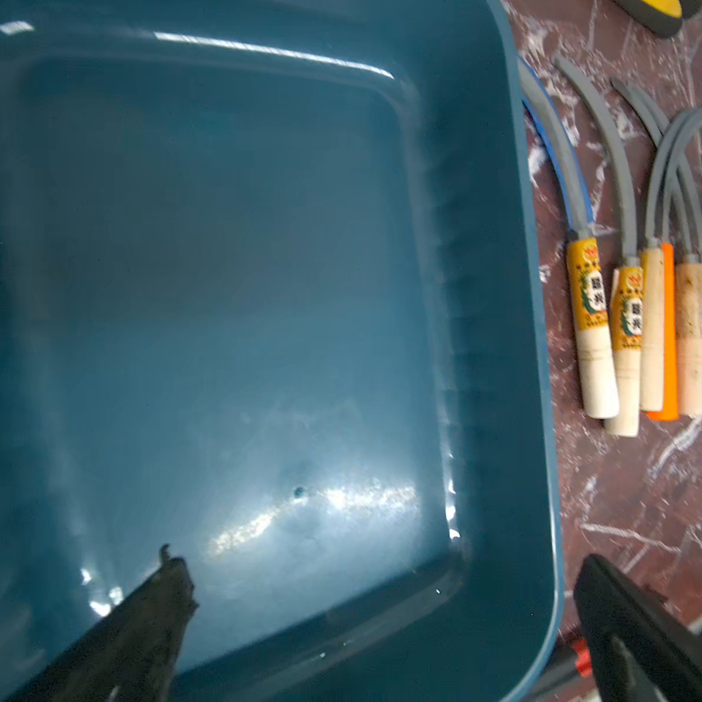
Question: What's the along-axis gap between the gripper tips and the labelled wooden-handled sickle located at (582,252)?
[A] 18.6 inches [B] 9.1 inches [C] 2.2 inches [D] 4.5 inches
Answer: B

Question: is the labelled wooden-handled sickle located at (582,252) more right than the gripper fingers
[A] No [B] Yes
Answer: B

